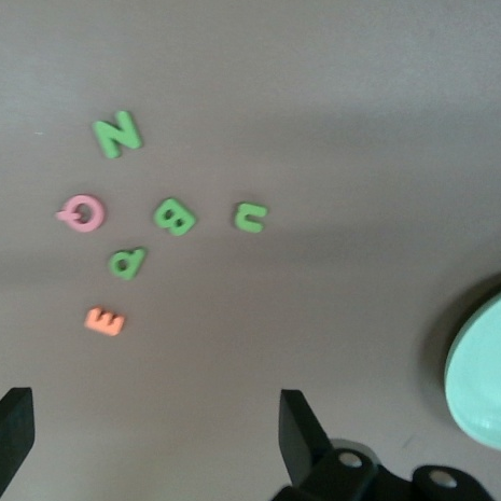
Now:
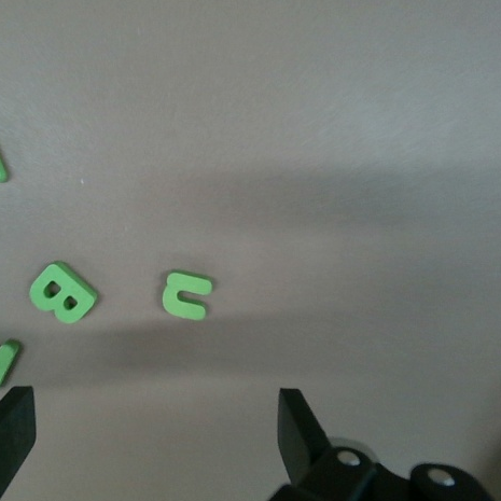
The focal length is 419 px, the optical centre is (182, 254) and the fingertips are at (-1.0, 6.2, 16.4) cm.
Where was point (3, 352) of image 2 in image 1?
[136, 254]
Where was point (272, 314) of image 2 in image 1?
[303, 228]
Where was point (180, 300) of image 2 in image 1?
[247, 220]
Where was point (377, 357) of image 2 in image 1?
[368, 255]
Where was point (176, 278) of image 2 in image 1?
[244, 207]
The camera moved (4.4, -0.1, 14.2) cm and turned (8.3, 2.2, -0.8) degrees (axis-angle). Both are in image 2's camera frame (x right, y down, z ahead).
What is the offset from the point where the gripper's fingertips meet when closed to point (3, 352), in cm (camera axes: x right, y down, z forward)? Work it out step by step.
In image 1: (136, 254)
Lens distortion: small
Without the rotation = (136, 254) rotated by (-8.3, -2.2, 0.8) degrees = (119, 315)
Disparity in x = 119 − 3 = 116 px
Pixels from centre = 119 − 182 = -63 px
Depth = (focal length × move right − pixels from centre × move ahead) / disparity = (419 × 4.4 − (-63) × 14.2) / 116 = (1843.6 − (-894.6)) / 116 = 2738.2 / 116 = 23.6 cm
Right of the camera = (x − centre x) × depth / focal length = (3 − 182) × 23.6 / 419 = -10.1 cm
Down from the camera = (y − centre y) × depth / focal length = (352 − 254) × 23.6 / 419 = 5.5 cm
From the fingertips = (right, down, depth) − fingertips = (-10.1, 5.5, 23.6) − (-1.0, 6.2, 16.4) = (-9.1, -0.7, 7.2) cm
Between the fingers? no
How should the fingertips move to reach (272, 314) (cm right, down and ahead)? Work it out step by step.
In image 1: (303, 228)
Lens distortion: small
Without the rotation = (303, 228) rotated by (-8.3, -2.2, 0.8) degrees = (286, 290)
Disparity in y = 290 − 314 = -24 px
Pixels from centre = 290 − 254 = 36 px
Depth = (focal length × move down − pixels from centre × move ahead) / disparity = (419 × (-0.1) − 36 × 14.2) / (-24) = (-41.9 − 511.2) / (-24) = -553.1 / (-24) = 23.0 cm
Right of the camera = (x − centre x) × depth / focal length = (272 − 182) × 23.0 / 419 = 4.9 cm
Down from the camera = (y − centre y) × depth / focal length = (314 − 254) × 23.0 / 419 = 3.3 cm
From the fingertips = (right, down, depth) − fingertips = (4.9, 3.3, 23.0) − (-1.0, 6.2, 16.4) = (5.9, -2.9, 6.6) cm
Between the fingers? no
